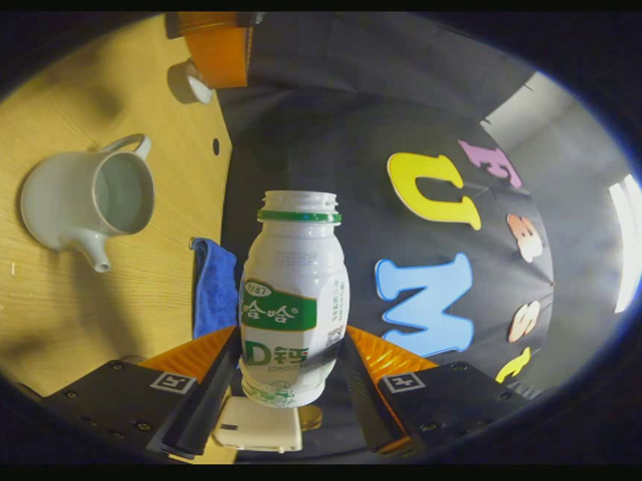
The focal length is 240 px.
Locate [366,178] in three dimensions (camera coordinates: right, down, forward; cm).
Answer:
(13.9, -20.6, 68.9)

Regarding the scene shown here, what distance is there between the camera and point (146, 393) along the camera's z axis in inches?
2.00

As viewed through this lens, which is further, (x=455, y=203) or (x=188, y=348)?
(x=455, y=203)

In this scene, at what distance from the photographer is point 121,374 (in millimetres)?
55

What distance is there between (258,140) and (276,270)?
2.517 feet

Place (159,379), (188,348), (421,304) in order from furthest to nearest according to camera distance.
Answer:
1. (421,304)
2. (188,348)
3. (159,379)

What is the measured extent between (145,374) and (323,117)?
2.956 ft

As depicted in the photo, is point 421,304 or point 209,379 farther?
point 421,304

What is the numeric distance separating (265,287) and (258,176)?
64.4 centimetres

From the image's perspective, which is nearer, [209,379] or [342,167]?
[209,379]

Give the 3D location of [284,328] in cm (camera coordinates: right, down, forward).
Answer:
(-1.6, 4.7, 10.6)

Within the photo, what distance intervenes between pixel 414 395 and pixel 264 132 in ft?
2.868

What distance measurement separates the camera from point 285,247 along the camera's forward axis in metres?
0.107

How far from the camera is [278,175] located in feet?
2.247

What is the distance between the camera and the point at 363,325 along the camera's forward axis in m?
0.579

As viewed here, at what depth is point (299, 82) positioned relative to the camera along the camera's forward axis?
0.783 meters

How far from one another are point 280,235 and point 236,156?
0.694 metres

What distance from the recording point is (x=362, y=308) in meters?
0.583

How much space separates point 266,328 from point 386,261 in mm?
531

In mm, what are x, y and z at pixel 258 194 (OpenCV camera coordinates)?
(-168, -147, 653)

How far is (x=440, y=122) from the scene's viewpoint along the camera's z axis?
79.9 cm

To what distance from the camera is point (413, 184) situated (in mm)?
700

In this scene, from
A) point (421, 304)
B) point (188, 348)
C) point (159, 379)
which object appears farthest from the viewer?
point (421, 304)
